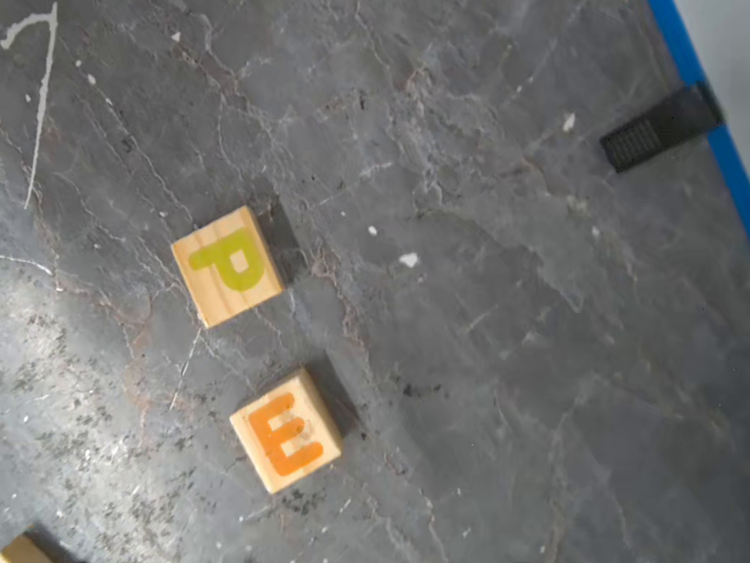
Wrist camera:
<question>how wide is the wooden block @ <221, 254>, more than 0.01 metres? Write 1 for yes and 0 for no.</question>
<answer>1</answer>
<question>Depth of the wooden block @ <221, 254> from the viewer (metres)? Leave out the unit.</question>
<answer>0.164</answer>
